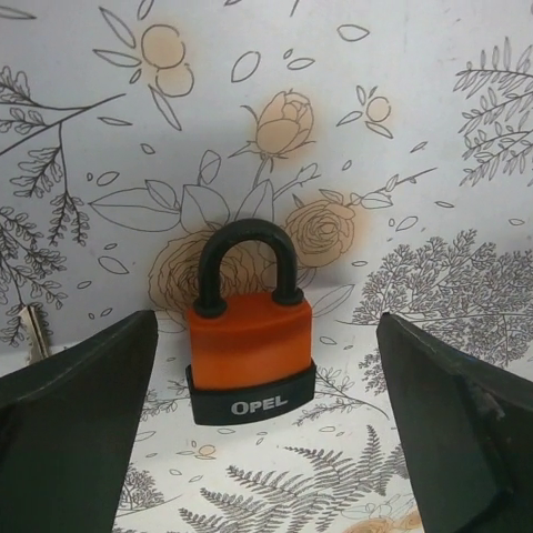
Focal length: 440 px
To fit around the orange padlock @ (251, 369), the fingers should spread 4 centimetres.
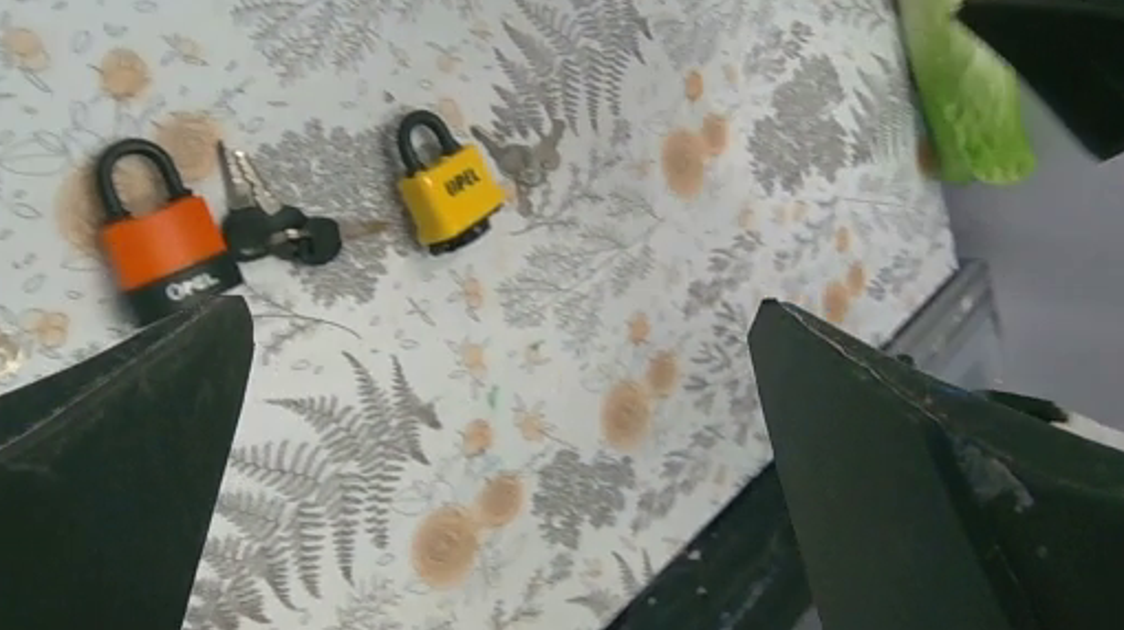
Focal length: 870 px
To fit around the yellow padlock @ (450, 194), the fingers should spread 5 centimetres.
